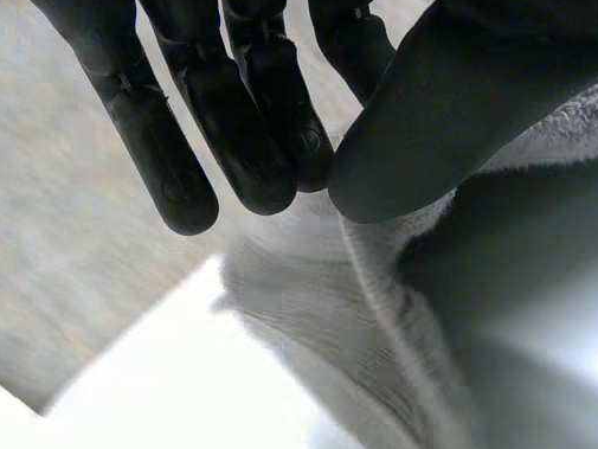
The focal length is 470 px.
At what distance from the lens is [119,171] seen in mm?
591

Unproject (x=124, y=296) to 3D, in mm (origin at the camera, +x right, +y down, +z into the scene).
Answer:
(-226, 94, 614)

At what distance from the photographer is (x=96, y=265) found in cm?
60.0

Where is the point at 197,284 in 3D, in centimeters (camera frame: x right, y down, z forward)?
(-12.7, 7.5, 58.7)

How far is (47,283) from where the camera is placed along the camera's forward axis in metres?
0.588

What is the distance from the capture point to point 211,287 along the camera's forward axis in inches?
21.71

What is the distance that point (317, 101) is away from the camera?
65.0 cm

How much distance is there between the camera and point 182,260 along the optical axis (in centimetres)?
62.7

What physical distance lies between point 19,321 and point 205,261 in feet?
0.767

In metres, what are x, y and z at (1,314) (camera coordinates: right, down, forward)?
(-0.361, 0.109, 0.579)

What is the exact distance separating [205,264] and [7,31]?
1.164ft

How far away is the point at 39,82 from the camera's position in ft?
1.822

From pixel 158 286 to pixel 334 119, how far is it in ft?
1.092

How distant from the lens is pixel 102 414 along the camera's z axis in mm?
442

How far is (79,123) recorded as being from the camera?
572mm

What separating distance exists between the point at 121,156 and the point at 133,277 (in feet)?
0.511

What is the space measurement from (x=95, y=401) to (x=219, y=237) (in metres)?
0.244

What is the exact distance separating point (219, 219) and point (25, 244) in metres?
0.234
